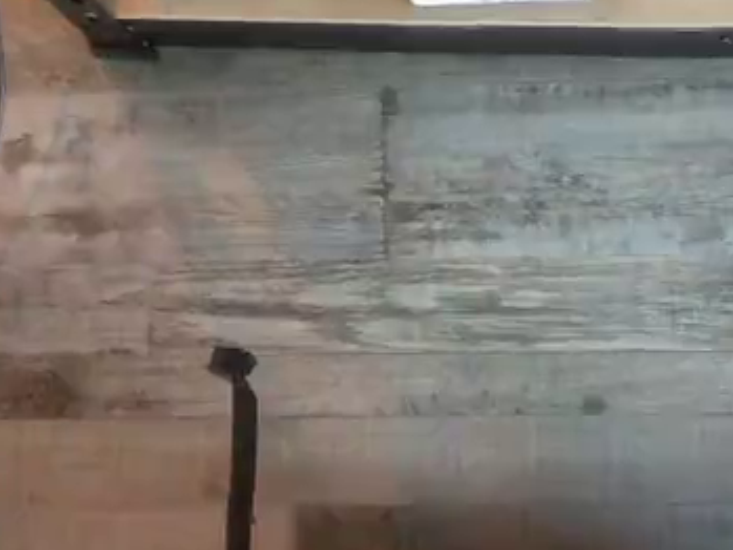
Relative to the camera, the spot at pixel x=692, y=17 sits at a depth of 0.873 meters.
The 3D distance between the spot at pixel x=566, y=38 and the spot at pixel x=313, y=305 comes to 0.269 meters.
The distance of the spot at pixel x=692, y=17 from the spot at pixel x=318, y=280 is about 0.328 meters.
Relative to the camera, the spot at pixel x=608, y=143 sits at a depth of 0.943 meters.
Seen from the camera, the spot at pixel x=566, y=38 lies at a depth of 0.915 meters.
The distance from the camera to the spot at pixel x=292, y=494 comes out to 0.939 meters.
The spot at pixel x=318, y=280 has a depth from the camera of 0.955 meters.
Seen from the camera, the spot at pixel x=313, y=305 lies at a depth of 0.954 meters.
